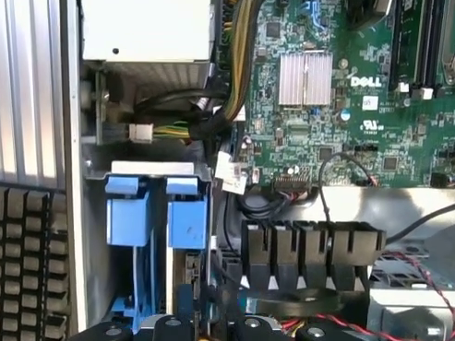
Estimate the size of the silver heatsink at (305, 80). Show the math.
Physical size ≈ 4.5 cm
Opposite edges: (305, 52), (305, 105)
Size in pixels = 105 - 52 = 53 px
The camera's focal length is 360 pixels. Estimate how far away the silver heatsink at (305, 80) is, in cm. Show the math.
Distance from the camera = focal length × physical size / size in pixels = 360 × 4.5 / 53 = 30.6 cm
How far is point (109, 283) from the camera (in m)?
0.262
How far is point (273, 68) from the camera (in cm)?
31.7
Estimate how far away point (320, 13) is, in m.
0.308
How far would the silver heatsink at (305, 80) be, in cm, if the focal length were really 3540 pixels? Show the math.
Distance from the camera = focal length × physical size / size in pixels = 3540 × 4.5 / 53 = 300.6 cm
